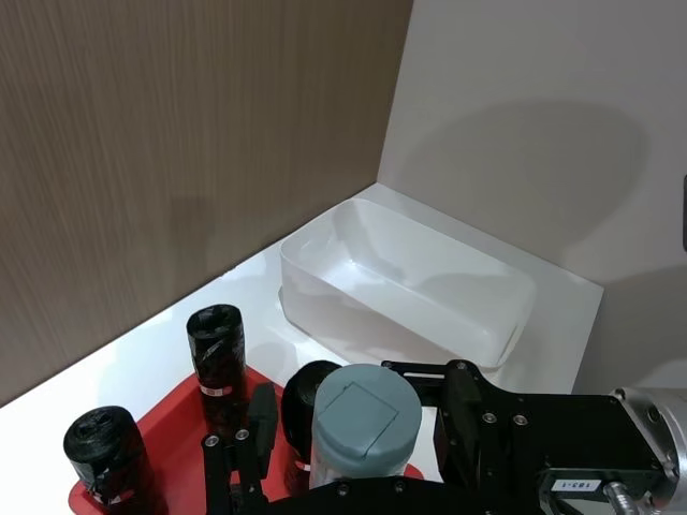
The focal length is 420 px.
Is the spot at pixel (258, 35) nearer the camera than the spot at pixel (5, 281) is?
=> no
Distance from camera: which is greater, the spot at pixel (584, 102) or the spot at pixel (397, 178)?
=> the spot at pixel (397, 178)
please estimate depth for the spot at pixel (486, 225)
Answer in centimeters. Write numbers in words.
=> eighty-four centimetres
